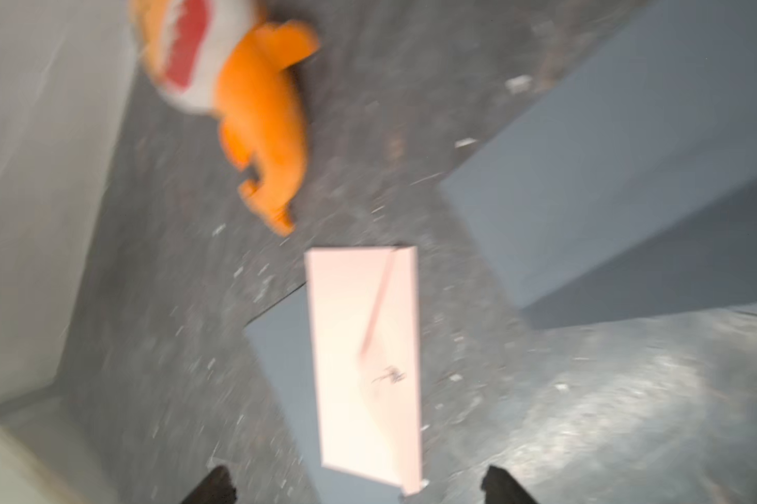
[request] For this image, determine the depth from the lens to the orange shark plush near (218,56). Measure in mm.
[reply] Depth: 267 mm.
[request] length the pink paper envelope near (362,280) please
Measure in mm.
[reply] Somewhere around 224 mm.
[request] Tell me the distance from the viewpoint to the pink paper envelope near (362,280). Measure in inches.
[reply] Roughly 12.9 in.
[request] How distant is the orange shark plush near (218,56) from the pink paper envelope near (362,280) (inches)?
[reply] Best guess: 8.0 in.
